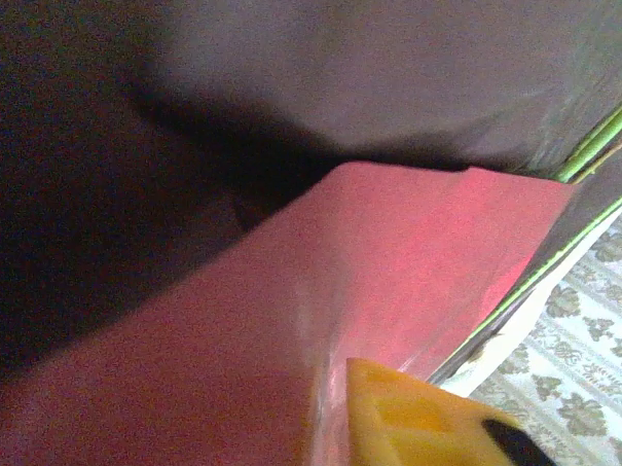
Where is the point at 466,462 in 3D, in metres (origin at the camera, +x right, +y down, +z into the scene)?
(0.023, 0.034, 0.059)

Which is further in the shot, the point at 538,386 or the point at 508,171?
the point at 538,386

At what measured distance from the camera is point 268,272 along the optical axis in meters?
0.085

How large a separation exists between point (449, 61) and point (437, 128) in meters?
0.019

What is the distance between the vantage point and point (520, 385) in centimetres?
71.7

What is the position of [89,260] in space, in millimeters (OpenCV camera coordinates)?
(-34, 4, 61)

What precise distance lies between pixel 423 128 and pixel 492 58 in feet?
0.087

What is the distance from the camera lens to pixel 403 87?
8.5 cm

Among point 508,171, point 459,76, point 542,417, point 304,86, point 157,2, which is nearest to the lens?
point 157,2

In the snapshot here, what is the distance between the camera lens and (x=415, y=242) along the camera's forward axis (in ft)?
0.446

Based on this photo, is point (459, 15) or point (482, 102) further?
point (482, 102)

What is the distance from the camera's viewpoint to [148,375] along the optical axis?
2.85 inches

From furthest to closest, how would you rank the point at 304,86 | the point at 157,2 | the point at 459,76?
the point at 459,76
the point at 304,86
the point at 157,2

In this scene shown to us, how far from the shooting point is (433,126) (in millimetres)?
103

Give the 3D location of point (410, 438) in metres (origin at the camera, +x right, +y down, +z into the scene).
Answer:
(0.015, 0.031, 0.060)

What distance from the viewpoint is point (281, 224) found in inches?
3.25

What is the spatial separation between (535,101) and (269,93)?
0.116 m

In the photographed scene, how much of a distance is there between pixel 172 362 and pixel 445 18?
87 mm

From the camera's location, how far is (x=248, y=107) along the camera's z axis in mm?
63

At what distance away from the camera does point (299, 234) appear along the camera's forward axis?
3.44 inches

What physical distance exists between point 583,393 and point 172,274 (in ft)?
2.709

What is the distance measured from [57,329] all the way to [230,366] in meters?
0.032

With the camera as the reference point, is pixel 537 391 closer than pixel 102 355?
No
